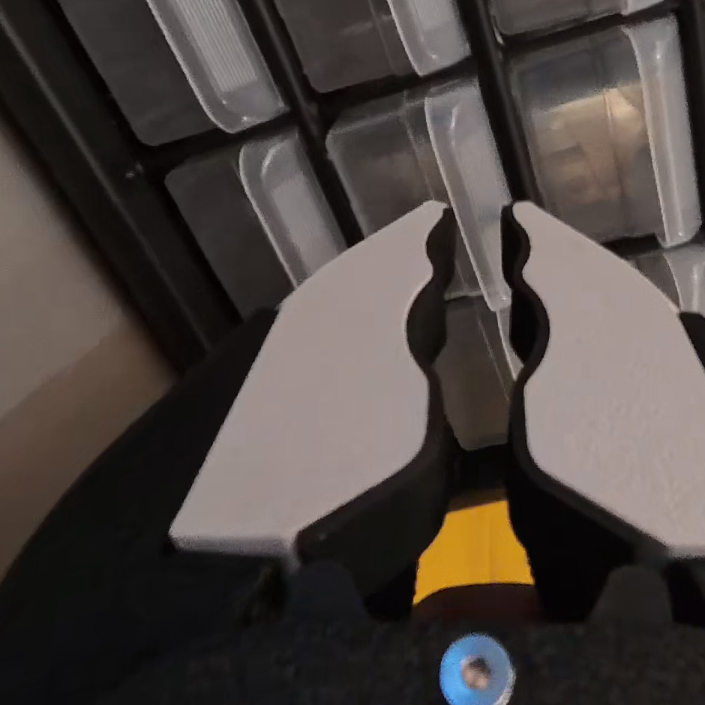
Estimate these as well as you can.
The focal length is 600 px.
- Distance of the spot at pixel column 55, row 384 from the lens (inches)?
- 6.0 in
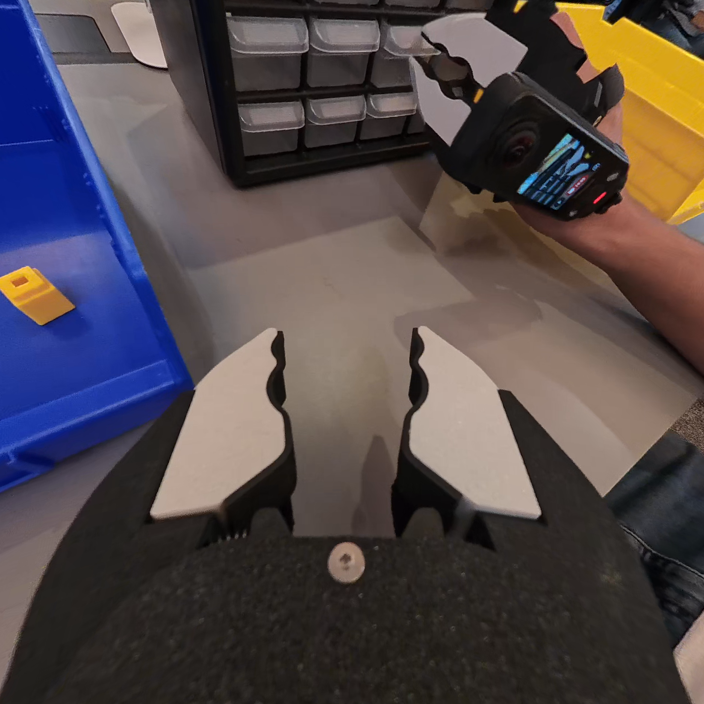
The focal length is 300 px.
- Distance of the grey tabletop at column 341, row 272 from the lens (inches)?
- 9.6 in
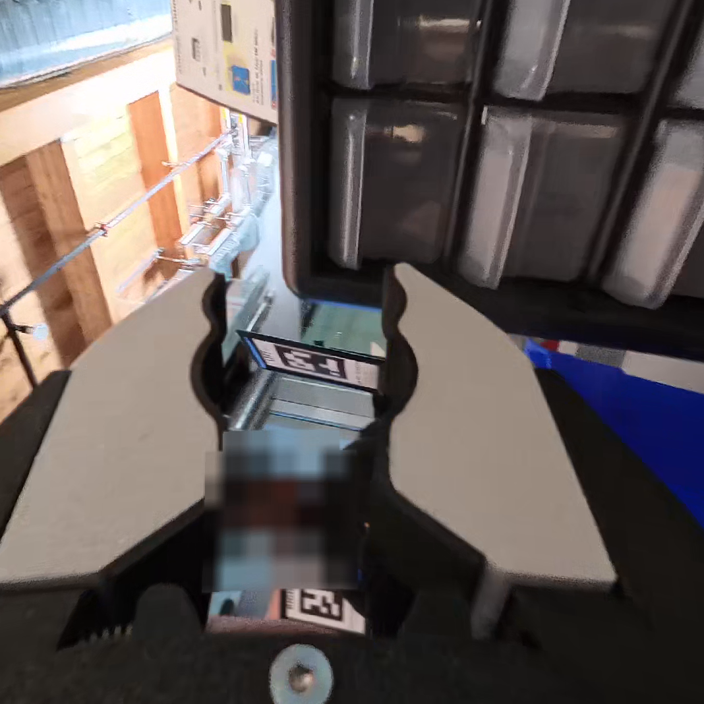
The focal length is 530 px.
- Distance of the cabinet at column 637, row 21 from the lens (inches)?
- 5.3 in
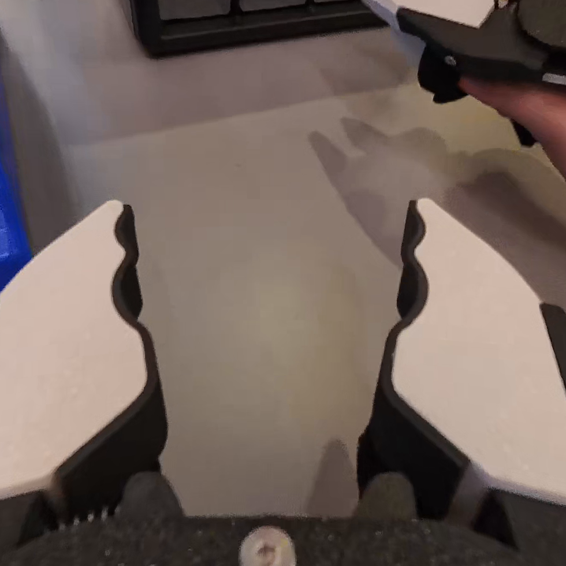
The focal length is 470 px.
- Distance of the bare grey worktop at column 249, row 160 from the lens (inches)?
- 10.7 in
